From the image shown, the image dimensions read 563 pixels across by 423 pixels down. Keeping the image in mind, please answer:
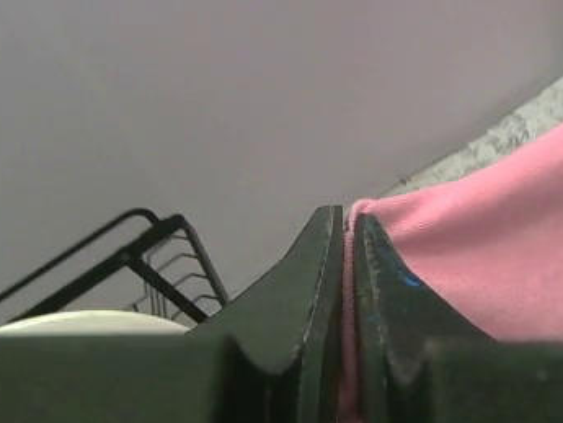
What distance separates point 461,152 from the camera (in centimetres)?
78.7

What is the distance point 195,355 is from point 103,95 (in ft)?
1.961

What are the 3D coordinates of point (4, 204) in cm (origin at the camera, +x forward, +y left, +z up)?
(62.9, 25.7, 0.8)

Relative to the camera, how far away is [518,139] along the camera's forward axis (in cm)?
76.6

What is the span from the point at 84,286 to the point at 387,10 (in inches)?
15.96

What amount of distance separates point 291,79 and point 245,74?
0.170 feet

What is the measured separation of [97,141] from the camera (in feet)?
2.053

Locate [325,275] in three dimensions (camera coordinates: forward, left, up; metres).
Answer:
(0.103, -0.007, -0.010)

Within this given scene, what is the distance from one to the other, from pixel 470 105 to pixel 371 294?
0.748m

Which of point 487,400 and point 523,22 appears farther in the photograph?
point 523,22

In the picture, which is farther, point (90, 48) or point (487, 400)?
point (90, 48)

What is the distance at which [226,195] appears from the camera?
2.370ft

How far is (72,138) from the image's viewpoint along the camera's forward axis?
0.614 metres

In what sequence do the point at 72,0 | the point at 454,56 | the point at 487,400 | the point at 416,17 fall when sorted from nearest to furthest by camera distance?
1. the point at 487,400
2. the point at 72,0
3. the point at 416,17
4. the point at 454,56

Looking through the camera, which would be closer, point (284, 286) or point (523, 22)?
point (284, 286)

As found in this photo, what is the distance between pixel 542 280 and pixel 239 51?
52.0 centimetres

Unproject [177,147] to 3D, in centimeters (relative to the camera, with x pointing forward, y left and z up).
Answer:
(66.3, 10.5, 6.6)

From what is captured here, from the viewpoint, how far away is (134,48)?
58.5 cm

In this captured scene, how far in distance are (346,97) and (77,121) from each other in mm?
282

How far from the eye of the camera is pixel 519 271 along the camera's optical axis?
14.6 cm

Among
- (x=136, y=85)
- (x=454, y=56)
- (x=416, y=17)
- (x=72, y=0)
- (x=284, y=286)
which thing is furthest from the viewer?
(x=454, y=56)

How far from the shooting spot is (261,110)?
26.59 inches

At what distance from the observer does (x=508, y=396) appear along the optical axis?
0.032 m
